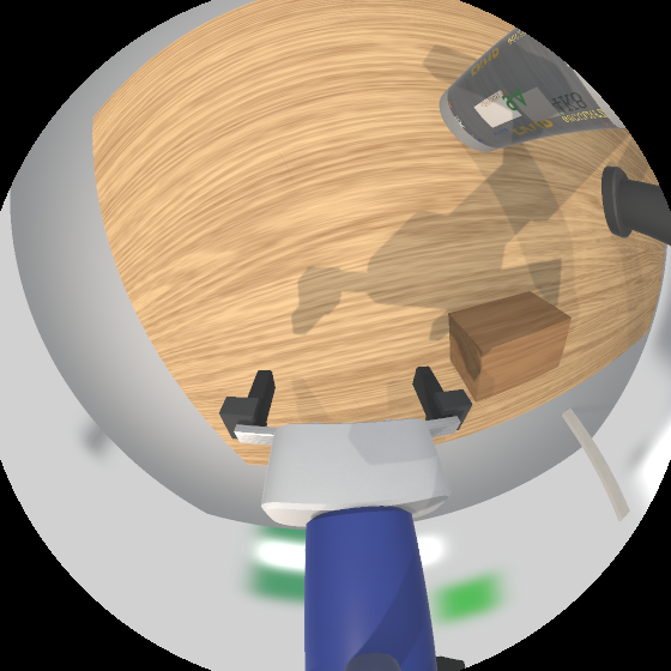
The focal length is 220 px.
Input: Find the depth of the spot at pixel (338, 261). Measure in cm. Reply in plain English.
Output: Roughly 14.4 centimeters from the viewpoint.
Input: distance camera the spot at pixel (445, 231)
Measure in cm. Reply in plain English.
Output: Depth: 13.0 centimeters.
Input: Check if the spot at pixel (328, 325) is closer to camera than the spot at pixel (242, 469).
Output: Yes
Input: Give me the depth of the block @ (506, 343). Measure in cm. Reply in plain English.
Output: The depth is 10.9 centimeters.
Input: Say whether the spot at pixel (199, 440) sits closer to the lens than the spot at pixel (189, 149) does.
Output: No
